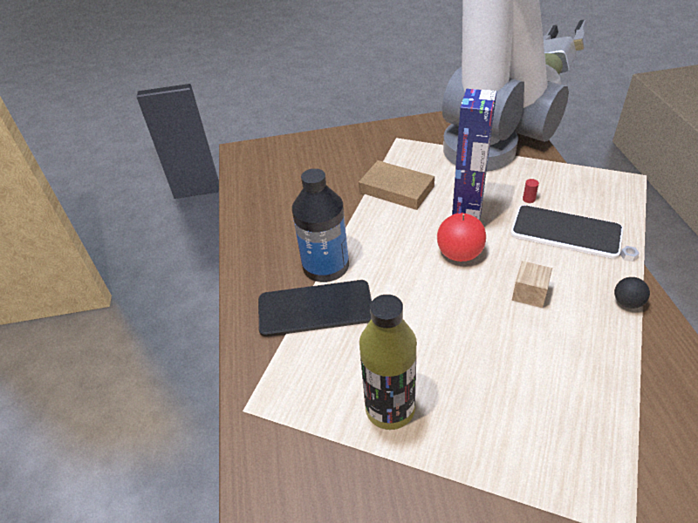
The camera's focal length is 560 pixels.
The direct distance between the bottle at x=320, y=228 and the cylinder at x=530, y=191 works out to 346 millimeters.
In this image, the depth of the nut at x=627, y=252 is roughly 775 millimeters.
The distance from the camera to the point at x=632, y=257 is 758 millimeters.
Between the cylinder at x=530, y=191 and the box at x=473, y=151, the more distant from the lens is the cylinder.
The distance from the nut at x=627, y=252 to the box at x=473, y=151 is 262 millimeters.
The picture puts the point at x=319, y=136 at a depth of 1040 millimeters.
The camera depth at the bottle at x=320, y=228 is 706 millimeters.
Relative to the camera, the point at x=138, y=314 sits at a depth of 1740 millimeters.
